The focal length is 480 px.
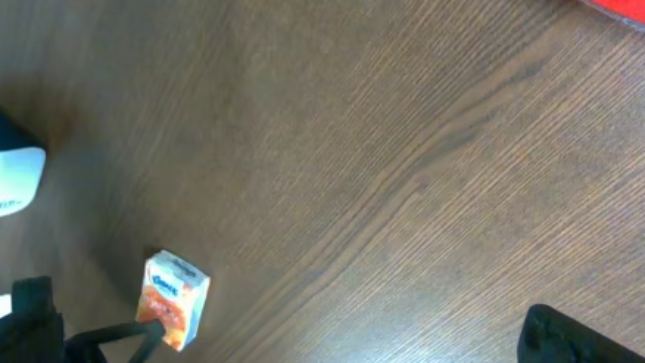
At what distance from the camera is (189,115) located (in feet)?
1.190

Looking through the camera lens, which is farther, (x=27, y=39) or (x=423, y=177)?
(x=27, y=39)

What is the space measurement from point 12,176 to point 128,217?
0.381ft

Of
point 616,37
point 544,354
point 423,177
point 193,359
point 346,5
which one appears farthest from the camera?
point 193,359

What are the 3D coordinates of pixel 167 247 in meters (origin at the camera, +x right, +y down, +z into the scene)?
(-0.139, 0.058, 0.422)

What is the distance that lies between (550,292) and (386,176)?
0.399ft

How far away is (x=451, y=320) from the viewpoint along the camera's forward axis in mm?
340

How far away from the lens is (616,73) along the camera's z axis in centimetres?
25.2

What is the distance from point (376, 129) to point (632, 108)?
137 mm

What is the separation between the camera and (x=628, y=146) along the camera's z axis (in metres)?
0.262

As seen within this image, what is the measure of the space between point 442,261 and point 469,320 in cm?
4.6

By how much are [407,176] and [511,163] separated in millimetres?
63

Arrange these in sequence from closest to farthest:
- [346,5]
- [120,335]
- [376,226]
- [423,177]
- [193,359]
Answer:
1. [346,5]
2. [423,177]
3. [376,226]
4. [120,335]
5. [193,359]

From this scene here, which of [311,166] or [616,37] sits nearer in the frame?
[616,37]

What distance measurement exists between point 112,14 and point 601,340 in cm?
38.0

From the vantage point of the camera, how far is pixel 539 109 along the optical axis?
0.890 feet

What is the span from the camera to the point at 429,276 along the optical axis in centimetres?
33.4

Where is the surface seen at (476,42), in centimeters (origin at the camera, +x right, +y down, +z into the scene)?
(8.6, -7.8, 27.0)

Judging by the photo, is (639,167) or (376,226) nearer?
(639,167)

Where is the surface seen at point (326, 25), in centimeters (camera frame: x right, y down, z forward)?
(0.2, -9.9, 29.9)

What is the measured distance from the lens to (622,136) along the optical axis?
26.2 cm

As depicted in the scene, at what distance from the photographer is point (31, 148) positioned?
1.390 feet

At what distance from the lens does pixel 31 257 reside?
0.511 meters
